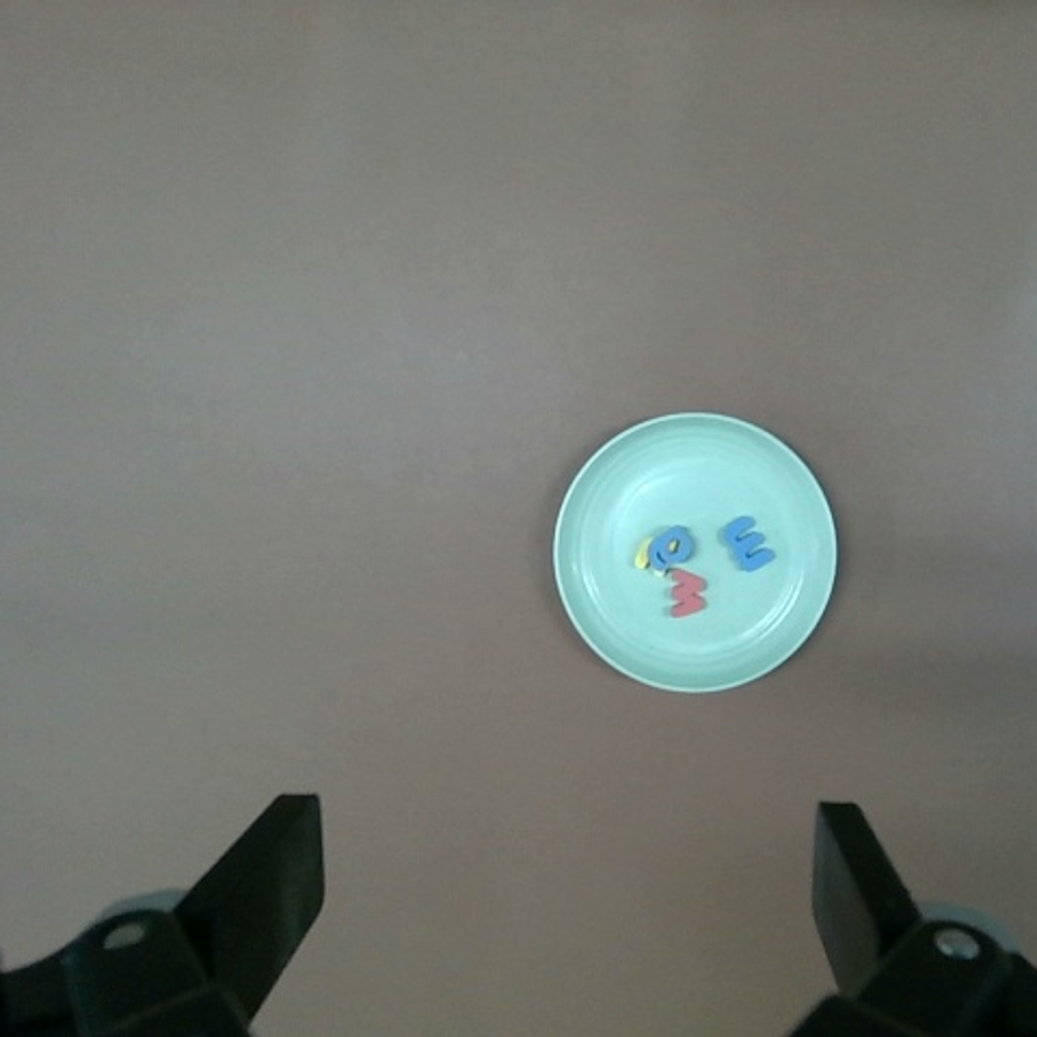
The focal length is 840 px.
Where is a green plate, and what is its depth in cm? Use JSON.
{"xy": [694, 474], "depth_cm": 60.9}
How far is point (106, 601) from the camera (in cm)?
65.1
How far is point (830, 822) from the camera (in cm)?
14.2
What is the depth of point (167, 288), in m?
0.626
